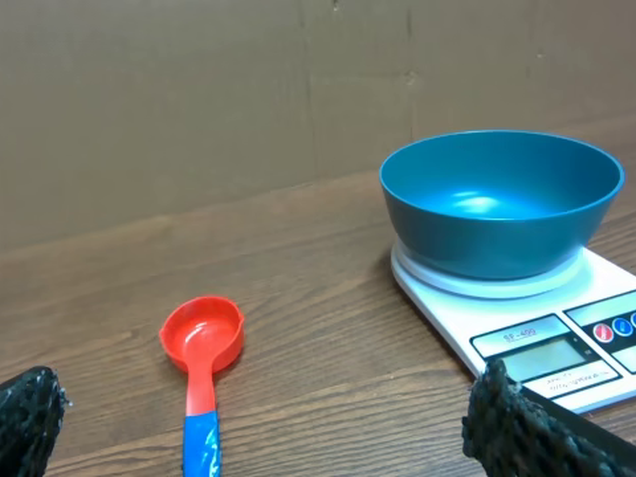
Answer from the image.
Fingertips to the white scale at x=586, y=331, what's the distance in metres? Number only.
0.285

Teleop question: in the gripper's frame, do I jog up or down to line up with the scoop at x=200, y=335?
down

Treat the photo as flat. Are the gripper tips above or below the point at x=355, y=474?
Above

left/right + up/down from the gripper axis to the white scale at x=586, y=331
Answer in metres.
0.211 to the right, then 0.109 down

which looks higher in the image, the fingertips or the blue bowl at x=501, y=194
The blue bowl at x=501, y=194

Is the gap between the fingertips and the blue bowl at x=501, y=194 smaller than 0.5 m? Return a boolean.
True

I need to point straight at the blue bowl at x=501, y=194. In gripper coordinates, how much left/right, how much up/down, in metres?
0.213 to the right, then 0.065 down

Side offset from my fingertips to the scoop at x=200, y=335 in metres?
0.057 to the left

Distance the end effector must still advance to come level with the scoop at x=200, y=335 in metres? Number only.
0.209

